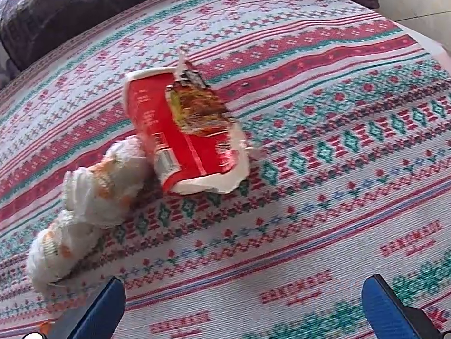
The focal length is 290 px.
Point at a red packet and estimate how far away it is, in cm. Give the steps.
Pixel: (193, 141)
Edge pixels: (145, 148), (226, 109)
Apparent size = sqrt((226 - 145)^2 + (148 - 109)^2) = 90 px
Physical size ≈ 5.0 cm
Depth = focal length * physical size / apparent size = 290 * 5.0 / 90 = 16.1 cm
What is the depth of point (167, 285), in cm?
16.6
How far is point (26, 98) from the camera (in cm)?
26.9
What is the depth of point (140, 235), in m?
0.179
